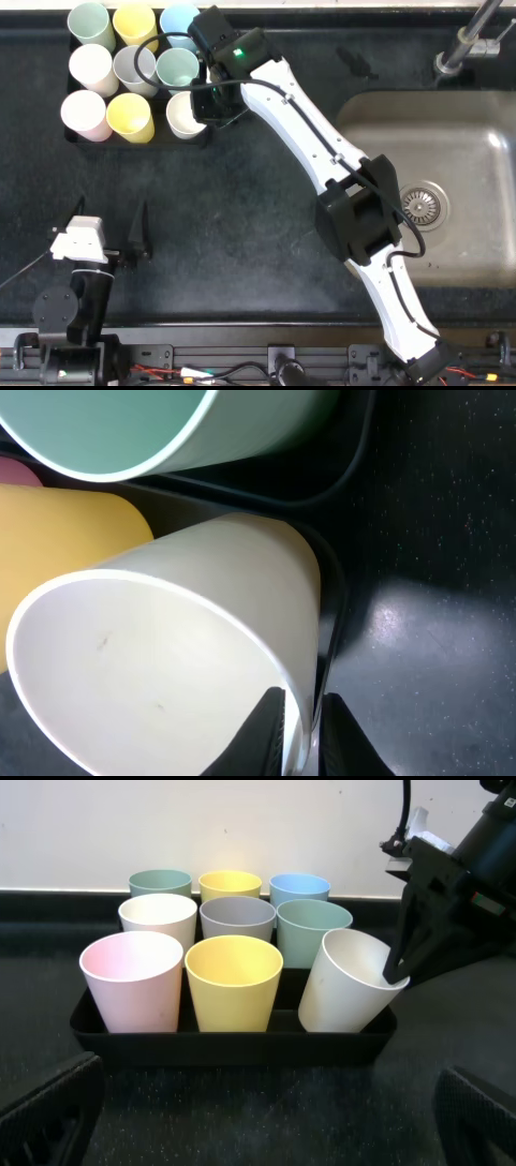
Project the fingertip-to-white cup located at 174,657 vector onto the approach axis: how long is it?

approx. 3.2 cm

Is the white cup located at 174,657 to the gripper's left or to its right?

left

